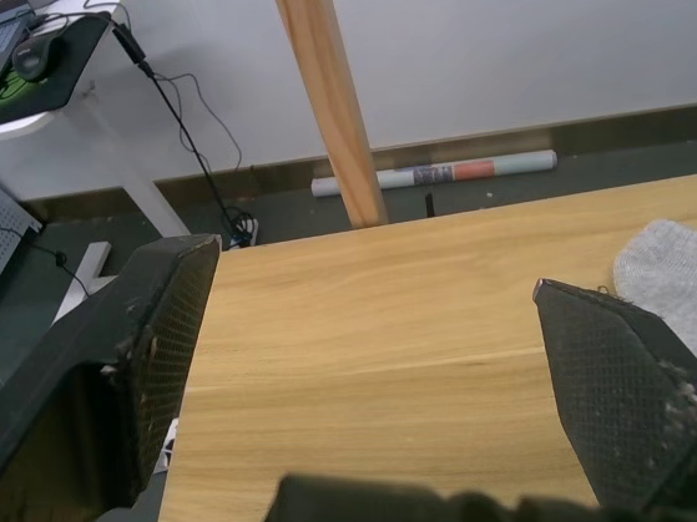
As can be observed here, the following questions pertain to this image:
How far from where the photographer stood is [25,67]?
67.5 cm

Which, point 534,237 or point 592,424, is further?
point 534,237

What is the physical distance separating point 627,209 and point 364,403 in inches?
7.73

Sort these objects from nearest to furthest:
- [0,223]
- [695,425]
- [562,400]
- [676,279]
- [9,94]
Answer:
[695,425] < [562,400] < [676,279] < [9,94] < [0,223]

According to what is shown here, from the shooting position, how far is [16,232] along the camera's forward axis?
1.425m

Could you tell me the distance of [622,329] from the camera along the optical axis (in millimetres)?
74

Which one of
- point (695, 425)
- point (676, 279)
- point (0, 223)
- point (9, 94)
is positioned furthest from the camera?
point (0, 223)

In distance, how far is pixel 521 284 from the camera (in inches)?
11.66

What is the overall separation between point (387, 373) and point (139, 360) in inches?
9.71

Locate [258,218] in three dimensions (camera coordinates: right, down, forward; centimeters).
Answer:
(-24.4, -11.6, 134.2)

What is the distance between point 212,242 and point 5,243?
161.0 cm

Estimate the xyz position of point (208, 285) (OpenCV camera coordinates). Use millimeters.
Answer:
(-27, 5, 95)

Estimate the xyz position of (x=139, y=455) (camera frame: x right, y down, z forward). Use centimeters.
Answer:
(-2.9, 2.7, 6.8)

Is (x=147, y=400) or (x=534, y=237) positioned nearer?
(x=147, y=400)

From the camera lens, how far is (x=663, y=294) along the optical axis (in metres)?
0.247

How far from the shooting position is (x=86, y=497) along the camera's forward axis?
0.066 meters

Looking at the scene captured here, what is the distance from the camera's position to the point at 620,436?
0.074 m

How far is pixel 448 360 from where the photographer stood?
0.288m

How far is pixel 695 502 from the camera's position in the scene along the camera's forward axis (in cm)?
6.2

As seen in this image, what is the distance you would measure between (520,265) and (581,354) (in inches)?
9.00

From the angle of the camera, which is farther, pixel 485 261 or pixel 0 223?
pixel 0 223

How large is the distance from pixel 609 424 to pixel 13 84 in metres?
0.853

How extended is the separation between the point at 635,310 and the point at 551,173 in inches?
47.90
